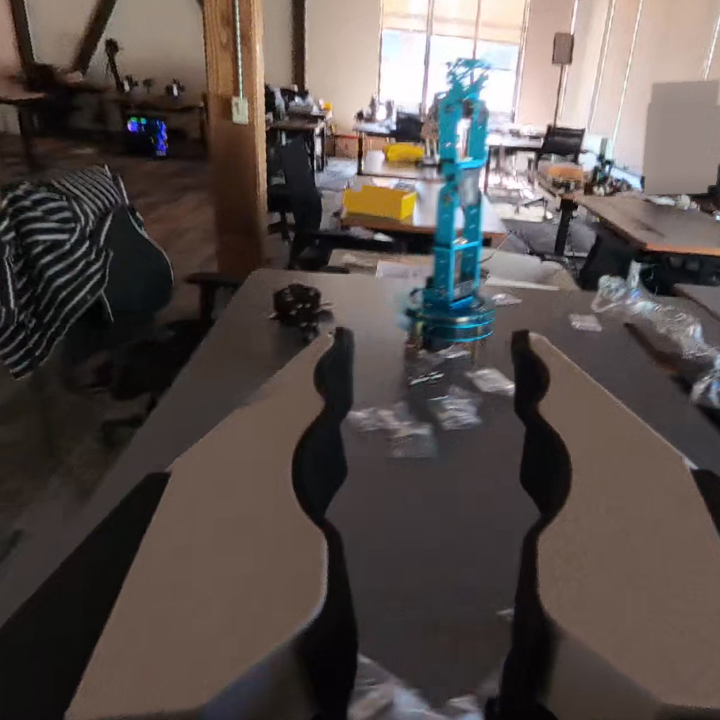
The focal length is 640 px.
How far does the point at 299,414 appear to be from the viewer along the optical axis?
10.7 centimetres

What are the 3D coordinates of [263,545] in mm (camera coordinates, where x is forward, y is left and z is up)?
(82, 12, -24)

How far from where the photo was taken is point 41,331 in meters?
2.127

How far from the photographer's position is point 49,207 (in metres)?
1.987

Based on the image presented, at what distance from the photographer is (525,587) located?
2.90 inches

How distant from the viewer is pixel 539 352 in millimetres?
119

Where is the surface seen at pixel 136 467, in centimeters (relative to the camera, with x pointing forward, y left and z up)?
(55.5, 18.0, -9.3)

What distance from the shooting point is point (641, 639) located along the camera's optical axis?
0.064 m

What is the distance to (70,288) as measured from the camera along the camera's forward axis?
201.9 cm

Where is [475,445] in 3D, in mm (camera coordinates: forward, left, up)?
(599, -114, -86)

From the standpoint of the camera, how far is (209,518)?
8.8 cm

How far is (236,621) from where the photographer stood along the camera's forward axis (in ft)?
0.238
